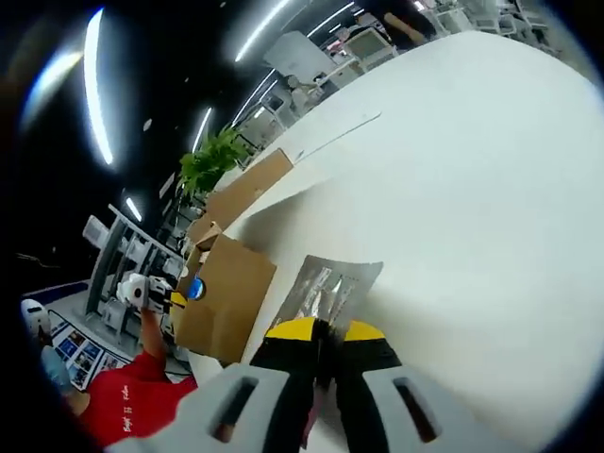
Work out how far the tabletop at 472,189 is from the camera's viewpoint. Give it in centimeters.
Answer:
Maybe 13.4 centimeters.
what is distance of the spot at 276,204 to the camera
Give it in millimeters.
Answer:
468 millimeters from the camera.
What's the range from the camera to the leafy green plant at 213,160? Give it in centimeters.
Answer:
About 70.0 centimeters.
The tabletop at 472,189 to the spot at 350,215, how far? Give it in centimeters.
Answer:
Around 14.4 centimeters.
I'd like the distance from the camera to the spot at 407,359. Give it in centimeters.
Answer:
Looks like 10.7 centimeters.
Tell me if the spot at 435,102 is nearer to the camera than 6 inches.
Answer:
No
